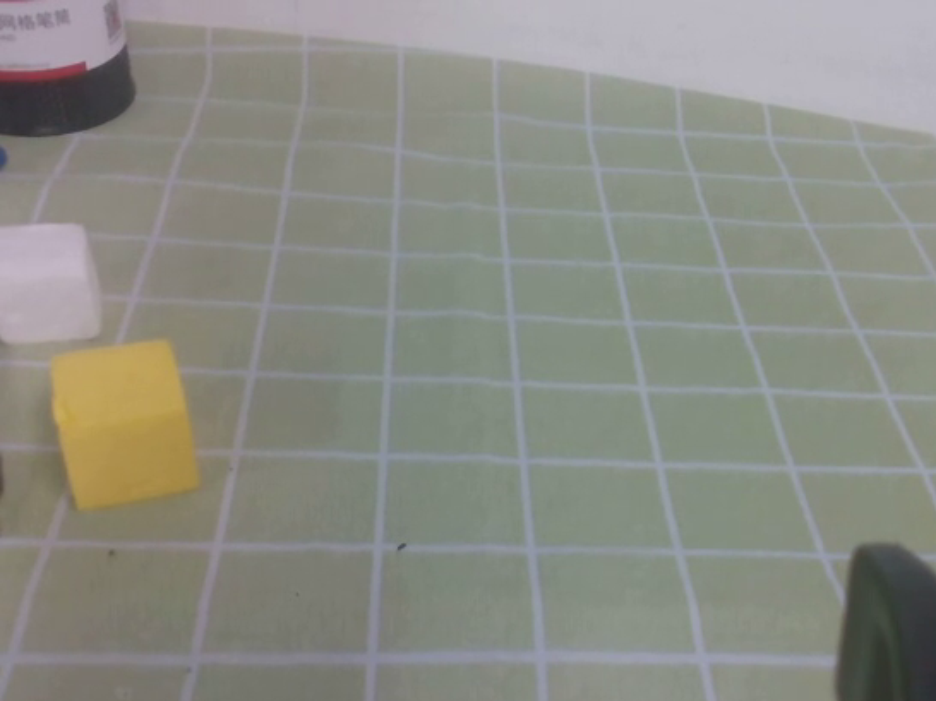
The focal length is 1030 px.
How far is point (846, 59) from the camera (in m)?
0.574
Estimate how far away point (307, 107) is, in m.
0.529
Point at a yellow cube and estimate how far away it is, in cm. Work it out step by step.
Pixel: (120, 403)
Edges: (107, 349), (138, 500)
Size in the image = √((138 - 107)² + (500 - 349)²) = 154 px
Physical size ≈ 4.8 cm
Distance from the camera = focal length · physical size / size in the image = 1030 · 4.8 / 154 = 32.1 cm
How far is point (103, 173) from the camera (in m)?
0.460
